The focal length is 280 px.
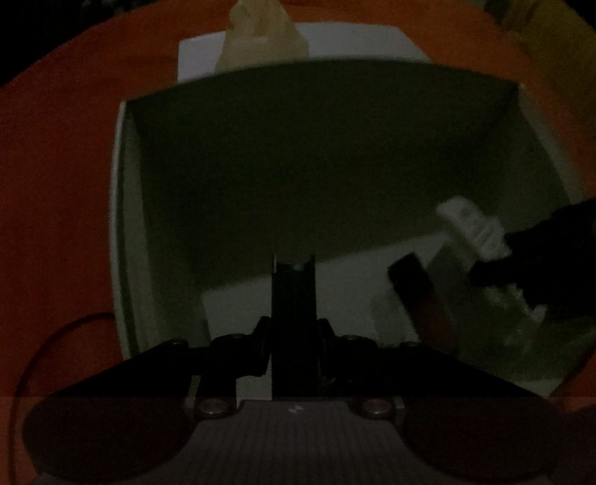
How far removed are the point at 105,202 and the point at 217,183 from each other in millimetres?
130

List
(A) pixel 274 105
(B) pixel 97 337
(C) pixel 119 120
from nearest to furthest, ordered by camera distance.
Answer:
(C) pixel 119 120 → (A) pixel 274 105 → (B) pixel 97 337

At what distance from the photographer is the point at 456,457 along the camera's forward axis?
37 mm

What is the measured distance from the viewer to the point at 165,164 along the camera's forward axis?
0.175 metres

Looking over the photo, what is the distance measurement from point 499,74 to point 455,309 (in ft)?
1.717

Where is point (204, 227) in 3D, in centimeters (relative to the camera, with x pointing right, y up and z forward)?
(-8.3, 2.9, 22.8)

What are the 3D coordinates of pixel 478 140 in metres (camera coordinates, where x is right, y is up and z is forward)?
(0.209, 0.140, 0.251)

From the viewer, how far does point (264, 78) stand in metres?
0.136

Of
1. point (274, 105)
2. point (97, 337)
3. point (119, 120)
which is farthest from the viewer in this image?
point (97, 337)

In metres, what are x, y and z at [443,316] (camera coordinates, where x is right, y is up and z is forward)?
(0.129, -0.050, 0.222)

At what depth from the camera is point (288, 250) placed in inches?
8.93

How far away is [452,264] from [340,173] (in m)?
0.137

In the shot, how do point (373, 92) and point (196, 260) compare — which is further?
point (196, 260)

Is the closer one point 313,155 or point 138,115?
point 138,115

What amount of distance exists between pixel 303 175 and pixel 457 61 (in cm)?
41.7

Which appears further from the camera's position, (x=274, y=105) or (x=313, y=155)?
(x=313, y=155)

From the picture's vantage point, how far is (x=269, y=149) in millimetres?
201

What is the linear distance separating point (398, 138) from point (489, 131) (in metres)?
0.126

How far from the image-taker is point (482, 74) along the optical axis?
15.4 cm

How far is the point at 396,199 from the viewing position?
0.807 ft

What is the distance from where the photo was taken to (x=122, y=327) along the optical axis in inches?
3.37

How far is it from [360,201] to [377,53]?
224mm

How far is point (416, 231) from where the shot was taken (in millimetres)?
239
